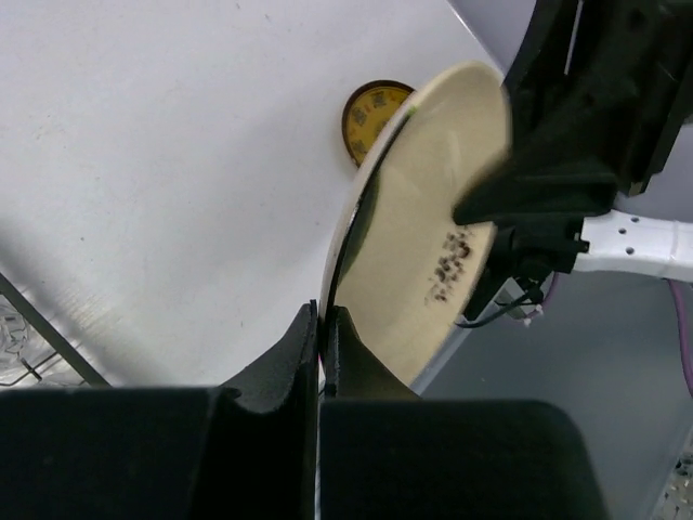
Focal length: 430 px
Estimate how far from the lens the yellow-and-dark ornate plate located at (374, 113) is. The depth is 0.557 m.
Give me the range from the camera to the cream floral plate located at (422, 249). About 0.210 m from the camera.
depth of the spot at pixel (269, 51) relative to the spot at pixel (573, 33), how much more Roughly 0.313 m.
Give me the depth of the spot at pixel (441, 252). Roughly 0.223 m.
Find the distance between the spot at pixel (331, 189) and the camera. 0.524 m.
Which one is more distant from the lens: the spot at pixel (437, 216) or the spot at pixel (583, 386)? The spot at pixel (583, 386), I'd say.
